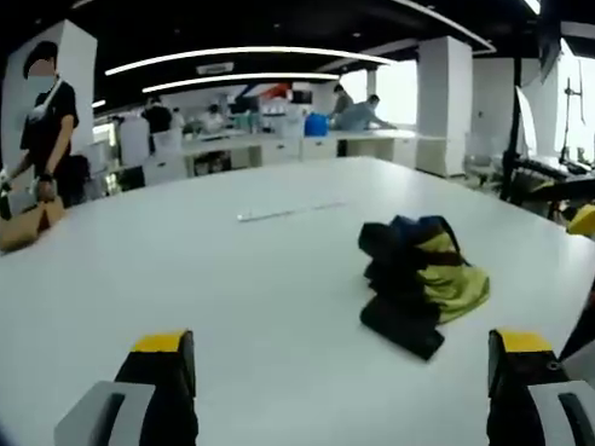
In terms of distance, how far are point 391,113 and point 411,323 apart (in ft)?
19.969

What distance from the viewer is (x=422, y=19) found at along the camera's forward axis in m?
2.829

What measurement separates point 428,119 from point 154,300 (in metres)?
4.731

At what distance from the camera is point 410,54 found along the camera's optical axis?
14.314 feet

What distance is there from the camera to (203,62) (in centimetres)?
506.2

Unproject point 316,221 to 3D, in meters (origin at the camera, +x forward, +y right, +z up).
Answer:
(0.543, 0.039, 0.003)

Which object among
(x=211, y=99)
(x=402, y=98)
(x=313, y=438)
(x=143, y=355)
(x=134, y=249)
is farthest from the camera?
(x=211, y=99)

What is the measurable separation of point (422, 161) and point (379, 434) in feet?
13.947

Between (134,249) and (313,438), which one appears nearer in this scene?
(313,438)

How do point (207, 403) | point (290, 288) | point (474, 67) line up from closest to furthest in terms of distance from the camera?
point (207, 403) → point (290, 288) → point (474, 67)

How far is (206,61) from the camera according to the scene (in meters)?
5.016

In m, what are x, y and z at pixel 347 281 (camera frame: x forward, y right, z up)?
(0.346, 0.068, -0.081)

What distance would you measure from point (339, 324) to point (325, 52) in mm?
5960

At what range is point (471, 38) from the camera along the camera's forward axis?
2898 mm

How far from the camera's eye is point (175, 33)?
9.952ft

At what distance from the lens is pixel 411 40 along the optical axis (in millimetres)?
3818

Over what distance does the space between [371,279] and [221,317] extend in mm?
200

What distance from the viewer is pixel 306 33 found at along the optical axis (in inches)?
155.41

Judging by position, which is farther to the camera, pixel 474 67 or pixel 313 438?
pixel 474 67

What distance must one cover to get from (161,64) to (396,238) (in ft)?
21.015

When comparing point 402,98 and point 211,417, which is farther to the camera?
point 402,98

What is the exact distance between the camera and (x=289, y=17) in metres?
3.218

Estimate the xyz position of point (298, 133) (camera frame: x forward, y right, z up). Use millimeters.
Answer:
(2576, -13, 929)
